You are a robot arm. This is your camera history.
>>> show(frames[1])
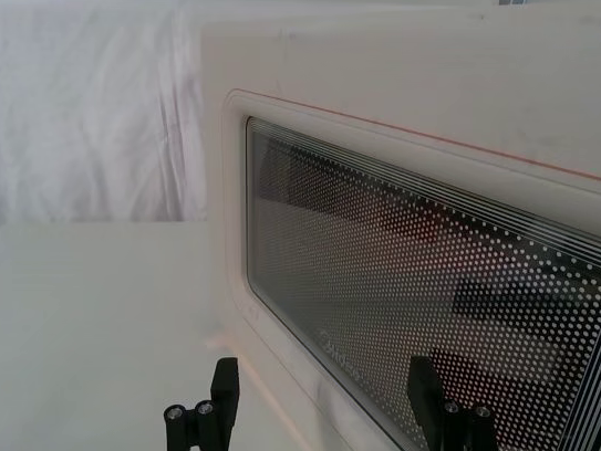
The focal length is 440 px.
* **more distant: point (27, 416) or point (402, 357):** Point (27, 416).
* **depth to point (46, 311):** 422 millimeters.
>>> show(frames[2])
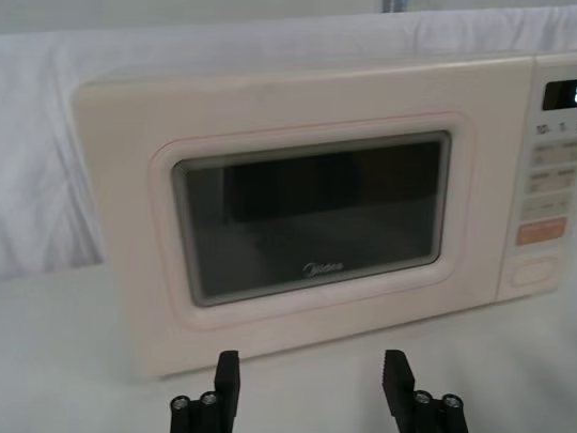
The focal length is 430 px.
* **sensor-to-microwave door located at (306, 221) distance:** 347 millimeters.
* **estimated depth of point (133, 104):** 270 millimeters.
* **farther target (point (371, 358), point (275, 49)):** Point (275, 49).
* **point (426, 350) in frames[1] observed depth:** 184 millimeters.
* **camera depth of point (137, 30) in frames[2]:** 577 millimeters.
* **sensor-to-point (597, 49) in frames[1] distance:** 103 millimeters.
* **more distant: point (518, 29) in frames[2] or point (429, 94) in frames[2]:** Point (518, 29) in frames[2].
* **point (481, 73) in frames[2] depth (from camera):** 331 millimeters.
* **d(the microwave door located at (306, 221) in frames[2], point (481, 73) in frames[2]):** 180 millimeters.
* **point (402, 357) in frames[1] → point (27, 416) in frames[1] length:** 277 millimeters.
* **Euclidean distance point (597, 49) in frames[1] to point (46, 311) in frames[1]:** 466 millimeters.
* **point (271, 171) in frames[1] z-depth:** 260 millimeters.
